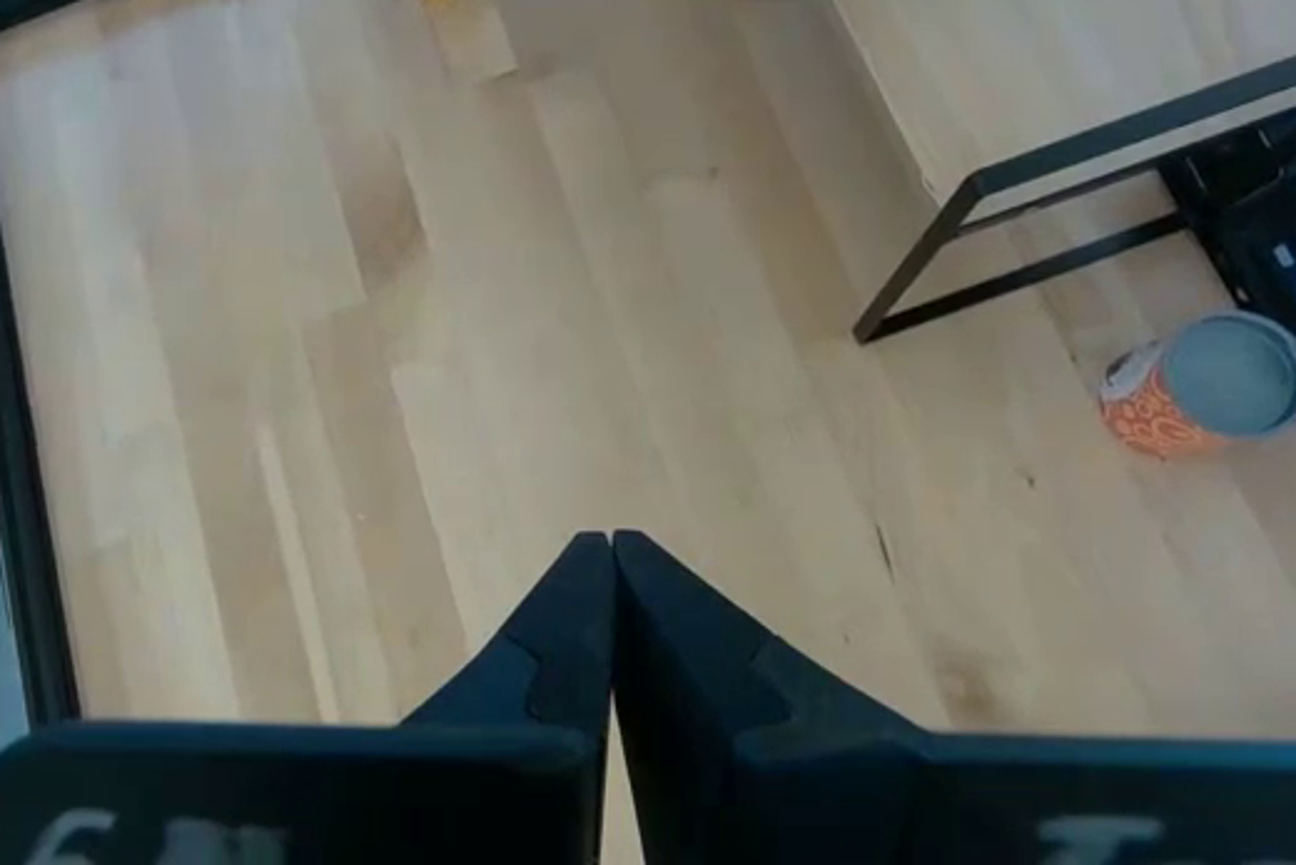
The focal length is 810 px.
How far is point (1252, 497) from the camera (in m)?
0.426
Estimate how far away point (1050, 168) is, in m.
0.298
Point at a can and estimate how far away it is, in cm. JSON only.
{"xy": [1205, 390], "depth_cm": 39.0}
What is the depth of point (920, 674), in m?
0.429
